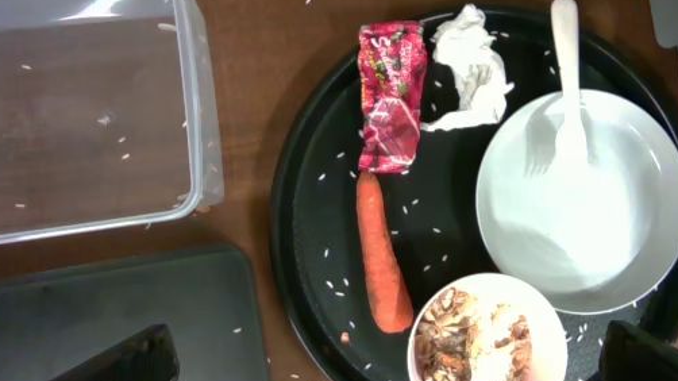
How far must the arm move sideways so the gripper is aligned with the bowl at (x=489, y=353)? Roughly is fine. right 3in
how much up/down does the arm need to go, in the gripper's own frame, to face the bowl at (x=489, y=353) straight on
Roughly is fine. down 8in
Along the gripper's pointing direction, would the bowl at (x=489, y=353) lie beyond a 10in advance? no
